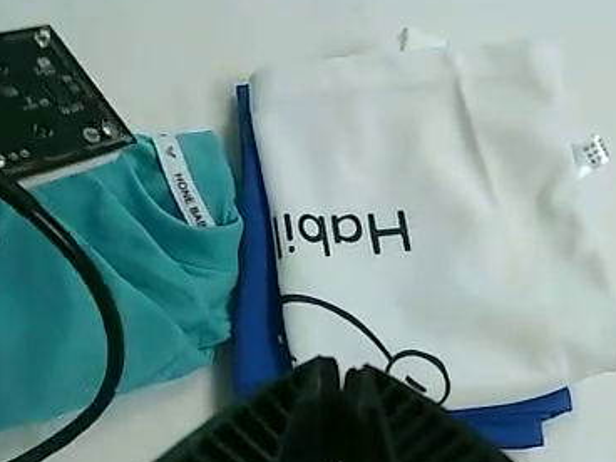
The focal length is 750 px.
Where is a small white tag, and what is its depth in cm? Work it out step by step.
Location: (176, 171)
Edges: (159, 134), (202, 227)
Apparent span = √((202 - 159)² + (227 - 134)²) = 102 px
Physical span ≈ 4.4 cm
Depth = focal length · physical span / apparent span = 750 · 4.4 / 102 = 32.4 cm
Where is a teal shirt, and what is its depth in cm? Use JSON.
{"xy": [5, 333], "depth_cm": 28.0}
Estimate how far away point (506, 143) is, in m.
0.33
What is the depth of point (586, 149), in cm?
33.2
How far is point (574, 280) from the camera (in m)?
0.32
